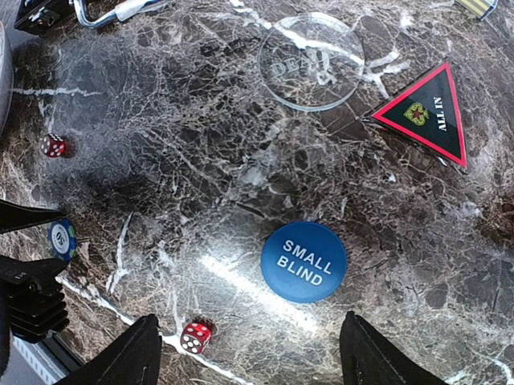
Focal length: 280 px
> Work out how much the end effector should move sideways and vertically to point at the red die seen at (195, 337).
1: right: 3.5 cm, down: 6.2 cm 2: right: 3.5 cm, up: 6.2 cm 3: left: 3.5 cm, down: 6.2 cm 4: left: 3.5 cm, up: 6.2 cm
3
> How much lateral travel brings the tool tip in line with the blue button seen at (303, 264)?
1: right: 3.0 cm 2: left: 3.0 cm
1
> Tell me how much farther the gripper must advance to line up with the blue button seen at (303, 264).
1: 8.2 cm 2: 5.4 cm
2
